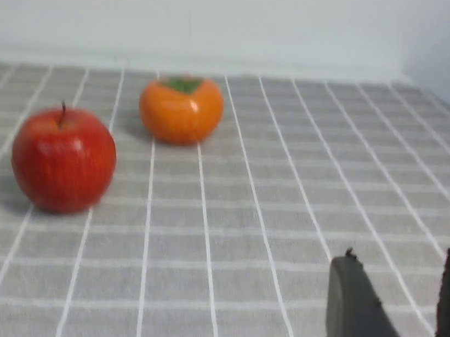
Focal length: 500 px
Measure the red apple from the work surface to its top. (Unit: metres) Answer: 0.073 m.
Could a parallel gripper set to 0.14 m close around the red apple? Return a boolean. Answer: True
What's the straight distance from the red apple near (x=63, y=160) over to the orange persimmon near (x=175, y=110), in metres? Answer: 0.150 m.
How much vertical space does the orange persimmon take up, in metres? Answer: 0.063 m.
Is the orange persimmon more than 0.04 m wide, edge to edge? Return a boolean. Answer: True
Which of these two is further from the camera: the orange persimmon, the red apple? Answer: The orange persimmon.
